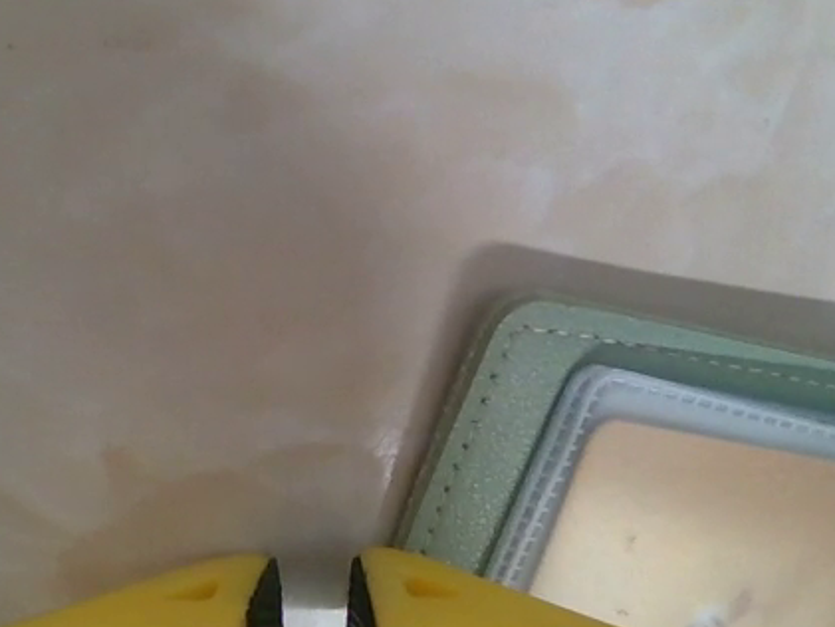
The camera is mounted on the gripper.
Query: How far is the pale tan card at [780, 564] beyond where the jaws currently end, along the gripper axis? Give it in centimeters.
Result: 0.7 centimeters.
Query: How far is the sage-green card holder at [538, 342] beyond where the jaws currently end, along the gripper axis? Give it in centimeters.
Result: 1.0 centimeters.
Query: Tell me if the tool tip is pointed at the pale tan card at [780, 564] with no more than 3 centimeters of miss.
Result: No.
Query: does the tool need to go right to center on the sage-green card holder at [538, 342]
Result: Yes.
